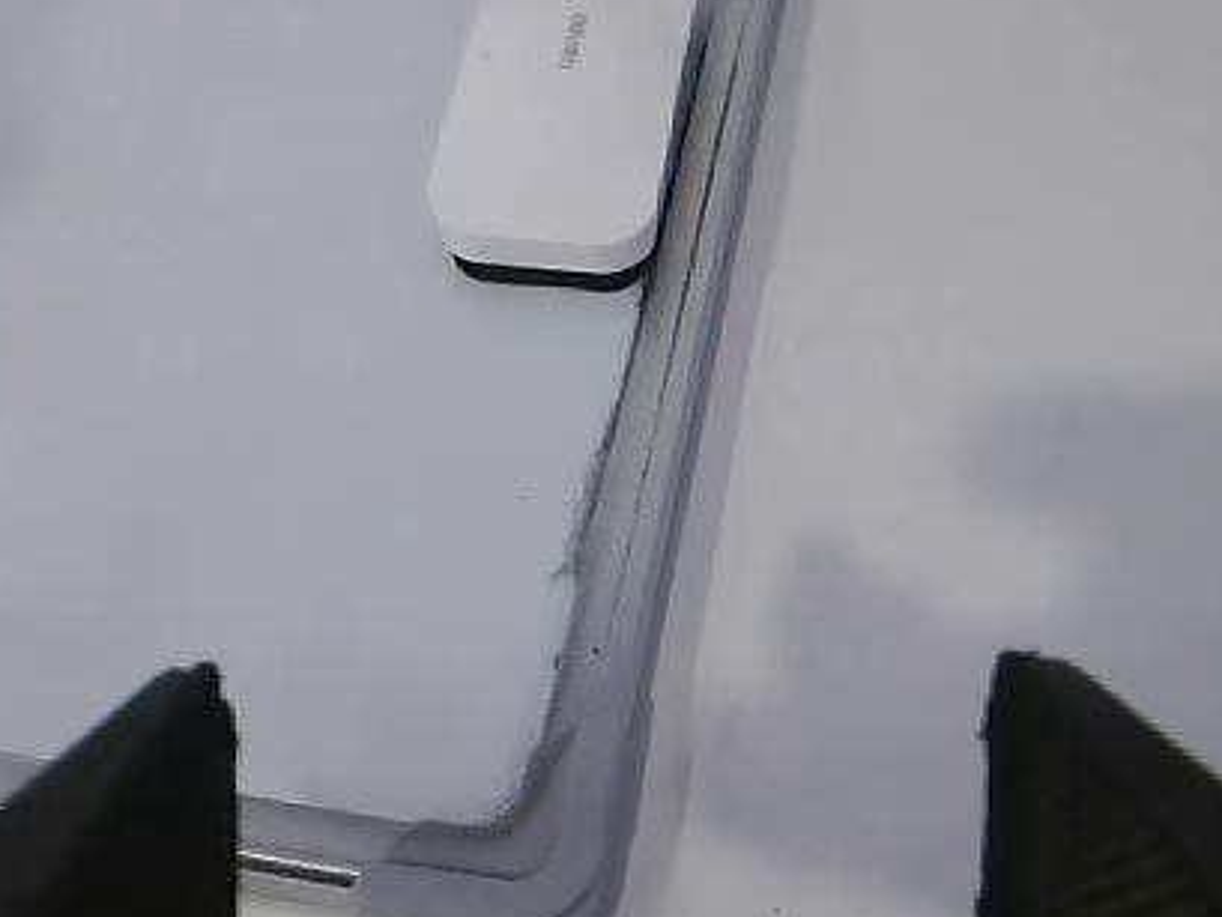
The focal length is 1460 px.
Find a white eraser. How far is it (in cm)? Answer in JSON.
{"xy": [560, 126], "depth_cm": 40.8}
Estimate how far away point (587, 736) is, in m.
0.320
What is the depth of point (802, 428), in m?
0.386
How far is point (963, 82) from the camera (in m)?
0.459
